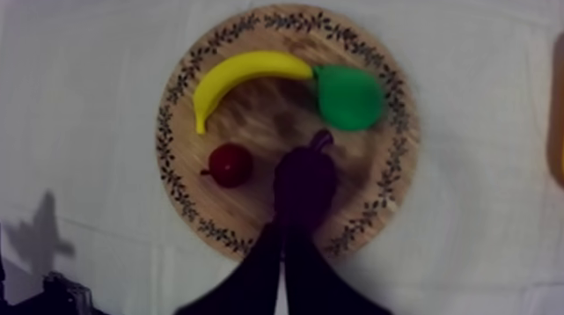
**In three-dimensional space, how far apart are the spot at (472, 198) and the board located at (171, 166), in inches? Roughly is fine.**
About 14 inches apart.

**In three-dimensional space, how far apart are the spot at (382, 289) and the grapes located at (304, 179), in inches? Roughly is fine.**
About 7 inches apart.

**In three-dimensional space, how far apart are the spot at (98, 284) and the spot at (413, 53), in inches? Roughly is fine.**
About 21 inches apart.

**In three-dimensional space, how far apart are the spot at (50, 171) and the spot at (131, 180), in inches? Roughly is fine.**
About 7 inches apart.

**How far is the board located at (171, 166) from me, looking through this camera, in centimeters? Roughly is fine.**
The camera is 40 centimeters from the board located at (171, 166).

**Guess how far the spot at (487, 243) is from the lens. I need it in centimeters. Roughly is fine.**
Approximately 34 centimeters.

